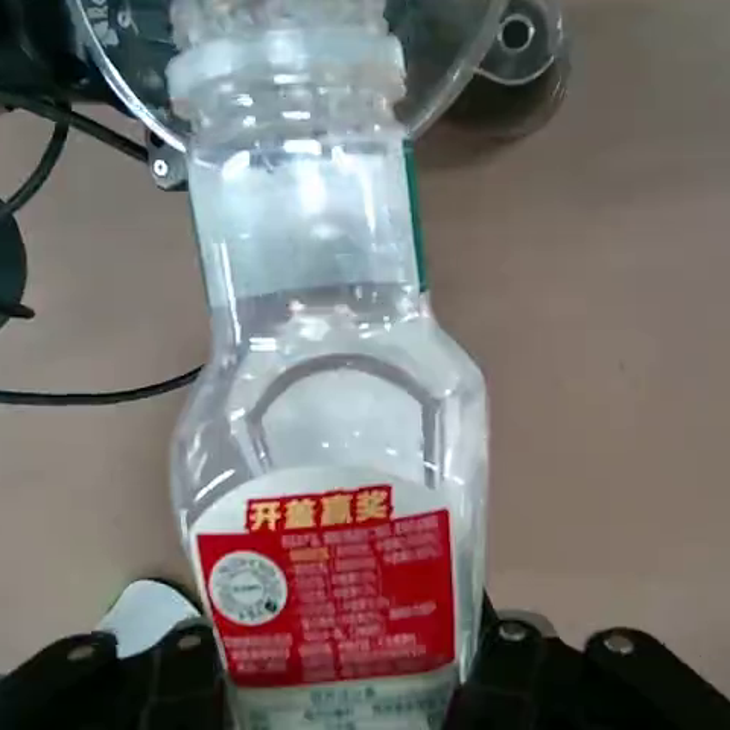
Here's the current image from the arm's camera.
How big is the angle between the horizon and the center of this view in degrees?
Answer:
61
